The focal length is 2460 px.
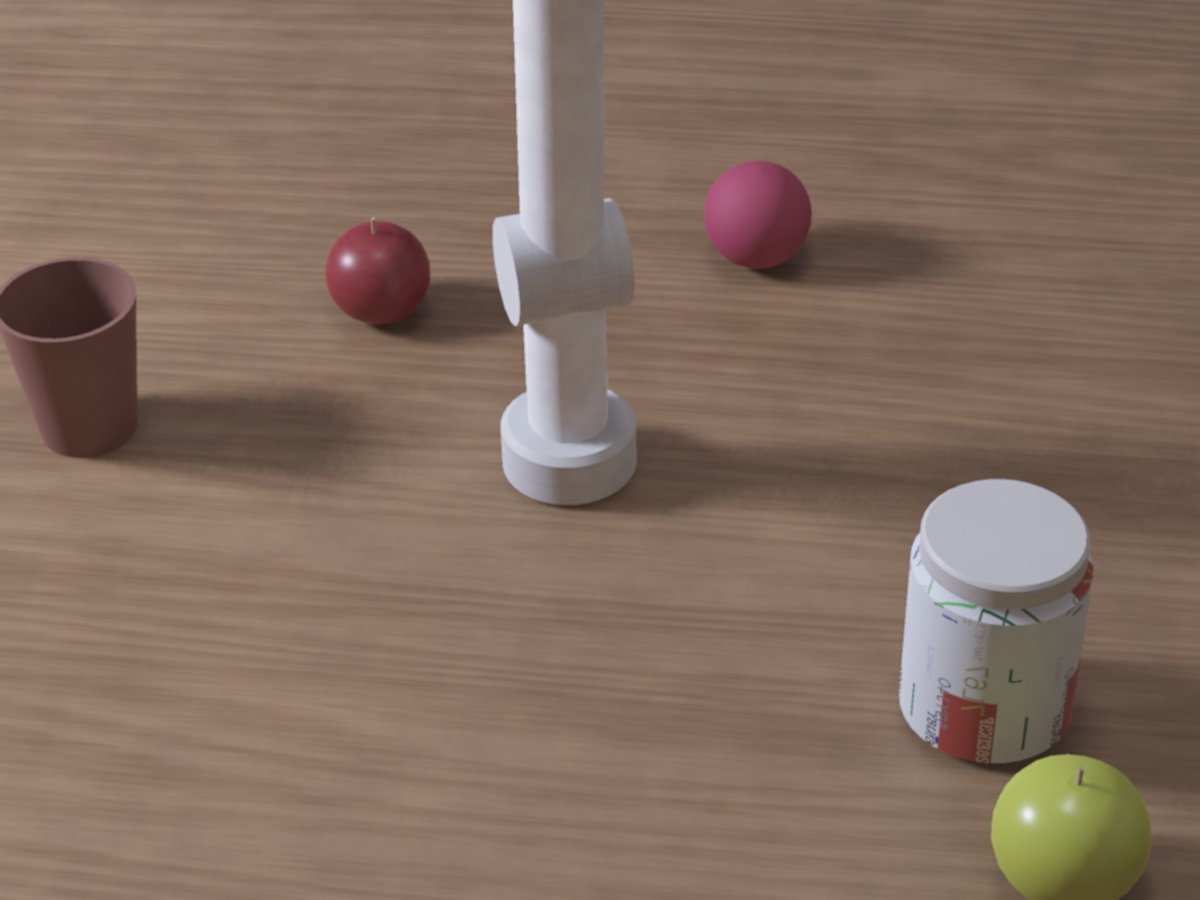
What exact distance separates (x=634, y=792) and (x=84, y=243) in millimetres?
586

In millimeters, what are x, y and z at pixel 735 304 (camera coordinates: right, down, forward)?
(83, -89, 1509)

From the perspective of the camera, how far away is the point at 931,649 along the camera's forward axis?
1.181 meters

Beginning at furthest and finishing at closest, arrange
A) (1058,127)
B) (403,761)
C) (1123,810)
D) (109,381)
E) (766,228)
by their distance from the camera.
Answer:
(1058,127) > (766,228) > (109,381) > (403,761) > (1123,810)

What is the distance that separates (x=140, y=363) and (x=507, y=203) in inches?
10.64

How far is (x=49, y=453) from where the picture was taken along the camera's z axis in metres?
1.411

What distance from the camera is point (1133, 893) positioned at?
1151 mm

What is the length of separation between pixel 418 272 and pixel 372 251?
0.101 ft

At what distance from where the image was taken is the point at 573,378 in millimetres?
1327

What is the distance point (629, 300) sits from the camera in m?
1.300

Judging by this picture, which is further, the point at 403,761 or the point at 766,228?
the point at 766,228

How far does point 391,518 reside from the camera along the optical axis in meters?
1.363

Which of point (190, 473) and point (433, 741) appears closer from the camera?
point (433, 741)

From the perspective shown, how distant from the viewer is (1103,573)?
4.326ft

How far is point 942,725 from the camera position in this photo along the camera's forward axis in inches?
47.38

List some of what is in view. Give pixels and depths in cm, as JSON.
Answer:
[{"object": "cup", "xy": [80, 370], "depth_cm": 135.8}]

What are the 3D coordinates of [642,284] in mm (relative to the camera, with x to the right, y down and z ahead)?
(26, -103, 1527)

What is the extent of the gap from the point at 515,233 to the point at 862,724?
0.308 metres
